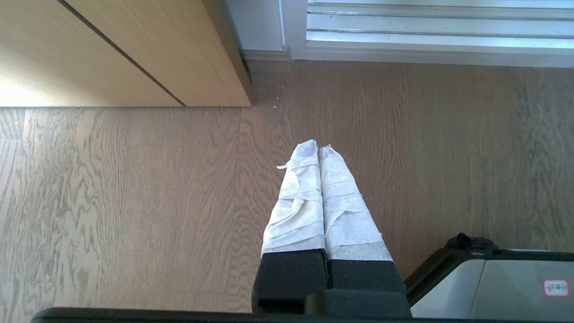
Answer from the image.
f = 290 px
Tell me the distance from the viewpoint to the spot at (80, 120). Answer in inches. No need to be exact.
Roughly 27 in
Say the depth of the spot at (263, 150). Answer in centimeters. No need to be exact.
Roughly 68 cm
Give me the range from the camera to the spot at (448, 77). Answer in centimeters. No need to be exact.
Roughly 70 cm
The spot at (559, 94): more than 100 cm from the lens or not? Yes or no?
No
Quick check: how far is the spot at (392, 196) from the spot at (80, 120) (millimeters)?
Roughly 749 mm
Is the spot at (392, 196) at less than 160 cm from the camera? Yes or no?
Yes
